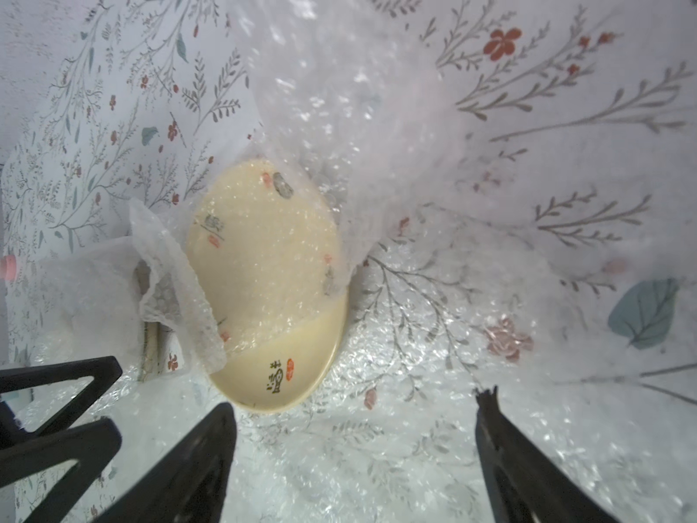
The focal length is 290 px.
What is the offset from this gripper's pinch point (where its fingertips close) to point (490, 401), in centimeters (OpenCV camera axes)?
(6.2, 1.1, 3.7)

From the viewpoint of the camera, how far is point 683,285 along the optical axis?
10.2cm

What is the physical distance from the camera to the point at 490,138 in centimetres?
13.5

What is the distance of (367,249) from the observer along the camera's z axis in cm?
16.9

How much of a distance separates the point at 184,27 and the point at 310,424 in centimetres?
33.5

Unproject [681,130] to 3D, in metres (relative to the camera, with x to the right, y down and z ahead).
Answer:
(0.121, -0.044, 0.101)

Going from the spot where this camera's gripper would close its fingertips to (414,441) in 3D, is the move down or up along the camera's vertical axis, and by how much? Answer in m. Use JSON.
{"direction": "down", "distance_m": 0.039}

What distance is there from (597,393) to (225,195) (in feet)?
0.80

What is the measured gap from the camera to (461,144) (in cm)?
14.2

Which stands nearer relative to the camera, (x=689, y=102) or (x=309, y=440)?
(x=689, y=102)

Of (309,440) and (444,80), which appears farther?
(309,440)

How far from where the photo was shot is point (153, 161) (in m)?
0.30

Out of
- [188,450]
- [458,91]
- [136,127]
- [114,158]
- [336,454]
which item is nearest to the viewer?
[188,450]

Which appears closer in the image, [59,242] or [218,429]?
[218,429]

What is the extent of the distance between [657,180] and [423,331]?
108 mm

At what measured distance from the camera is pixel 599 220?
0.373 feet

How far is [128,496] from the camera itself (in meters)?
0.06

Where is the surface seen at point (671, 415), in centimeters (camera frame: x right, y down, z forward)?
(11.7, 5.2, 10.3)

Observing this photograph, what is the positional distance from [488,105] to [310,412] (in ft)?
0.63

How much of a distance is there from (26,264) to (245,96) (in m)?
0.58

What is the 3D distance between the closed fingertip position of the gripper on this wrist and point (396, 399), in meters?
0.07

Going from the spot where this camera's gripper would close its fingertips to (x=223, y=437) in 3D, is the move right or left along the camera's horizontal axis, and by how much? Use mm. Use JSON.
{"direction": "left", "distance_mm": 41}

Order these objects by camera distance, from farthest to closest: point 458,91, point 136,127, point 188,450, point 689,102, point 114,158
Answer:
point 114,158 → point 136,127 → point 458,91 → point 689,102 → point 188,450

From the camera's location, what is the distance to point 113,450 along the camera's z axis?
0.456 ft

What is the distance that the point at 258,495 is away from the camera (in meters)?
0.22

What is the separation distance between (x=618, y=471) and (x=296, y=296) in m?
0.17

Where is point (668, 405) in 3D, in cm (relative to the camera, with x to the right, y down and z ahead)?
(11.7, 4.9, 10.4)
